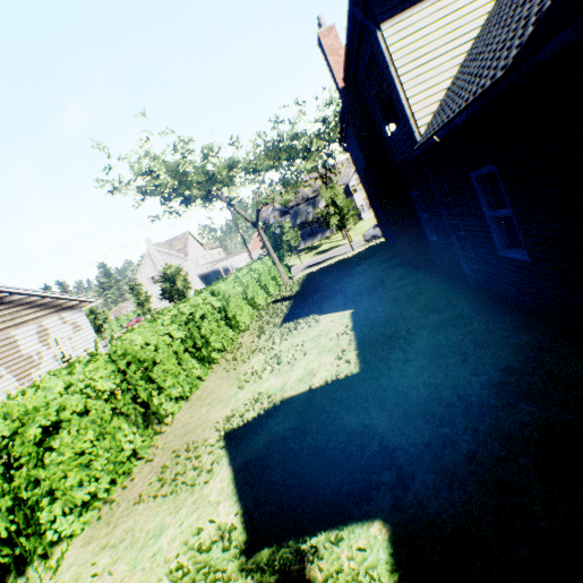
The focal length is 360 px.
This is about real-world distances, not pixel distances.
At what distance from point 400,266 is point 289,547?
464 inches

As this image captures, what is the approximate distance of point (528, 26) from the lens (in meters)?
3.86

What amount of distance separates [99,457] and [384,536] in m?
5.41

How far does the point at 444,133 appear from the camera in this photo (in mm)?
5606

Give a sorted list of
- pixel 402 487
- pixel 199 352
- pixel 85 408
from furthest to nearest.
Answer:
pixel 199 352 > pixel 85 408 > pixel 402 487

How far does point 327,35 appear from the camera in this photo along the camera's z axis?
1199 centimetres

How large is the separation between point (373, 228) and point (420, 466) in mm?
33476

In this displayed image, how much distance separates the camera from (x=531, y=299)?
242 inches

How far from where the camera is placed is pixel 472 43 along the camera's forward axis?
24.8 ft

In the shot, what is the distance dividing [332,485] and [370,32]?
953 centimetres

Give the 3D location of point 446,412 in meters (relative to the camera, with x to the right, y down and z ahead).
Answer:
(1.99, 1.55, 4.71)

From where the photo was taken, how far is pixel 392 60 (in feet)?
26.0

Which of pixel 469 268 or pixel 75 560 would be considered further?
pixel 469 268

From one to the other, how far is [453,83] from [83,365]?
31.1 feet

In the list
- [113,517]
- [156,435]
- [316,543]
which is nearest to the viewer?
[316,543]

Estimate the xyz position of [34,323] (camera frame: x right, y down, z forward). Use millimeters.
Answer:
(-12632, 1556, 17561)

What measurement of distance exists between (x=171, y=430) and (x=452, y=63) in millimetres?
10203

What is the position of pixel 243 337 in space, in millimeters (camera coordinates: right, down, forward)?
(-1929, 1872, 14624)

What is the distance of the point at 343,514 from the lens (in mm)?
3825

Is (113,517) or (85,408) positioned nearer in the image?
(113,517)

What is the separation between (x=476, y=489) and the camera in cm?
350

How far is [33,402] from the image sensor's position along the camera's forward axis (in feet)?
20.0

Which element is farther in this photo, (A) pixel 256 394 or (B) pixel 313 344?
(B) pixel 313 344
